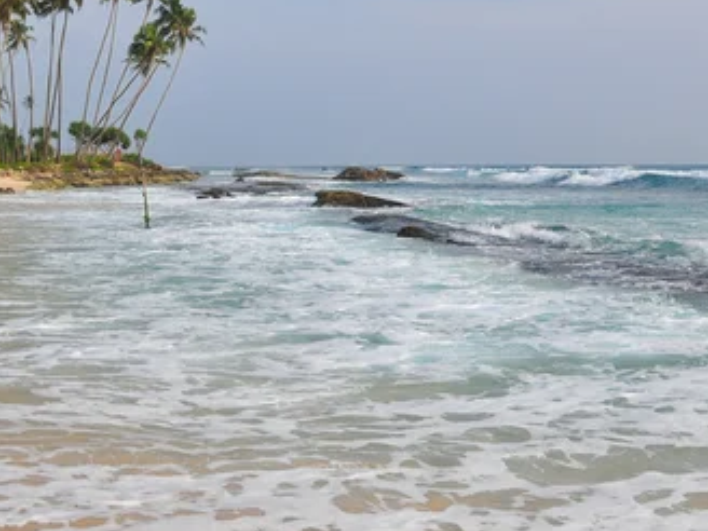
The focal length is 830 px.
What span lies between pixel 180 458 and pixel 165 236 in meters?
14.4

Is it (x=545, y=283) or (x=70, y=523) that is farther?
(x=545, y=283)

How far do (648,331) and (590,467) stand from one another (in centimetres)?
401

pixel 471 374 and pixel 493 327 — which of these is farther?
pixel 493 327

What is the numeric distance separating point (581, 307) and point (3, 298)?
6.12 meters

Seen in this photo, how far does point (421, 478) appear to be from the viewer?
12.7ft

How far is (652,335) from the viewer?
7.64 m

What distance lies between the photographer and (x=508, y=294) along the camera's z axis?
32.6 feet

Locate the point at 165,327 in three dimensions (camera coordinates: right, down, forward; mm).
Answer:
(-1712, 558, 7449)

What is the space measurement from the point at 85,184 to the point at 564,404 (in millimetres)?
52184

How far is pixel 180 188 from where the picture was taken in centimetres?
5367

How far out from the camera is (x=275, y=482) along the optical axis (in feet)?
12.1

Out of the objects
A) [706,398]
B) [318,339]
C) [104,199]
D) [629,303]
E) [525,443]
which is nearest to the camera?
[525,443]

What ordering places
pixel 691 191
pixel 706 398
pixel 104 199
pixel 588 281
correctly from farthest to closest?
pixel 691 191 > pixel 104 199 > pixel 588 281 > pixel 706 398

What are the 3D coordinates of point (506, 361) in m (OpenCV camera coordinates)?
(1.13, 0.72, 6.51)

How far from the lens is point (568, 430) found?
474 centimetres

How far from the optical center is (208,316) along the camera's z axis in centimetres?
809

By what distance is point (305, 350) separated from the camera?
664 centimetres

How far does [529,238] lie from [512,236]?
507mm

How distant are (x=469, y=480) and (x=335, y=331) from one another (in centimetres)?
372

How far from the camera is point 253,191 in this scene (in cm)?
4510

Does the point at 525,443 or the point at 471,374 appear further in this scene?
the point at 471,374

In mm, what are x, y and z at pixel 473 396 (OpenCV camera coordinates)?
(752, 827, 5486)
